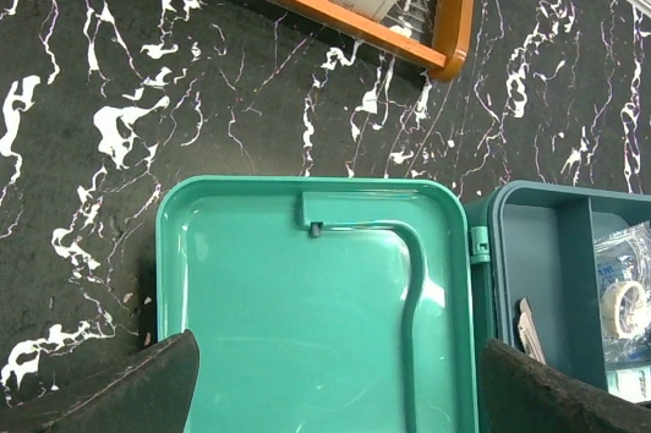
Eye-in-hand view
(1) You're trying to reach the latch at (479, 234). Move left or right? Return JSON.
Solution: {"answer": "right"}
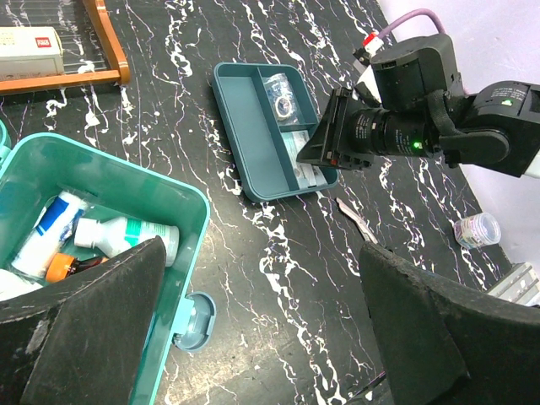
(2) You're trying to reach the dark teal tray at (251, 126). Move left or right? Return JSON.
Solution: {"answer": "left"}
